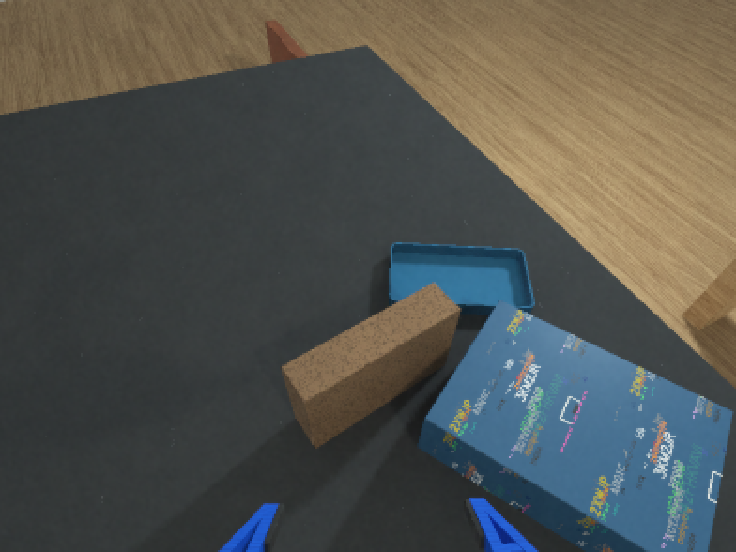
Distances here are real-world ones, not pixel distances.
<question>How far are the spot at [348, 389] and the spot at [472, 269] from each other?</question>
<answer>Approx. 11 in</answer>
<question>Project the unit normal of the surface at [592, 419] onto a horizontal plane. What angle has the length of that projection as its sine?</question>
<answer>Approx. 0 degrees</answer>
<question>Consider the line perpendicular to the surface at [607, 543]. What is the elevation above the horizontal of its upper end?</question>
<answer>Approx. 0 degrees</answer>
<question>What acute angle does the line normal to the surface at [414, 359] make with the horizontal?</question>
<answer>Approx. 0 degrees</answer>
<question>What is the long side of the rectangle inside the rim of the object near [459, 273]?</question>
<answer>Approx. 7 in</answer>
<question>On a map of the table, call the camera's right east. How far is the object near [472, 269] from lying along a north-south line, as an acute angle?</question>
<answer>Approx. 87 degrees</answer>
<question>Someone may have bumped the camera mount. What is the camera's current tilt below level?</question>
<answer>Approx. 48 degrees</answer>
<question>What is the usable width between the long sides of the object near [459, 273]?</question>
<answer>Approx. 4 in</answer>
